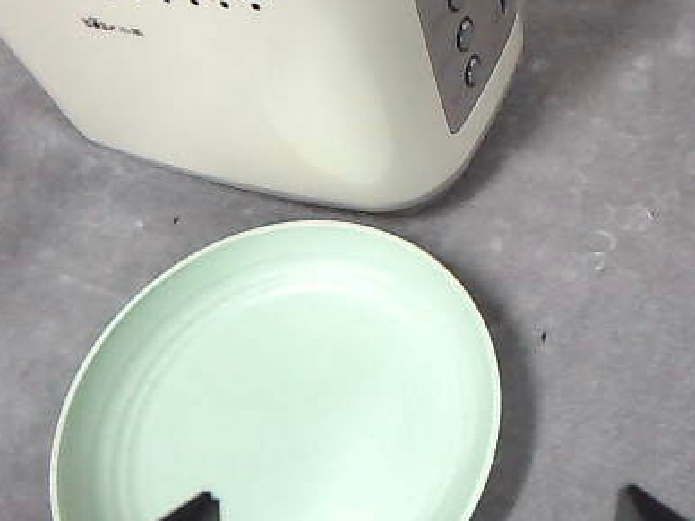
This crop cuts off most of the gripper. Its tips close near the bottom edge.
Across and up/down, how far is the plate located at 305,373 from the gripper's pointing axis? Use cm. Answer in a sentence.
To center the plate located at 305,373 on the tool axis, the gripper moves 5.3 centimetres left and 8.7 centimetres down.
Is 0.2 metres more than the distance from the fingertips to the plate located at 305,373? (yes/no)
no
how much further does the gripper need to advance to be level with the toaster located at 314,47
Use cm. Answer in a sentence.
Projected onto the approach axis, the distance from the fingertips to the toaster located at 314,47 comes to 21.7 centimetres.
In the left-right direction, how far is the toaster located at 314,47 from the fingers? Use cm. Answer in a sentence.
The TCP must translate sideways to align with the toaster located at 314,47, by 3.9 centimetres left.
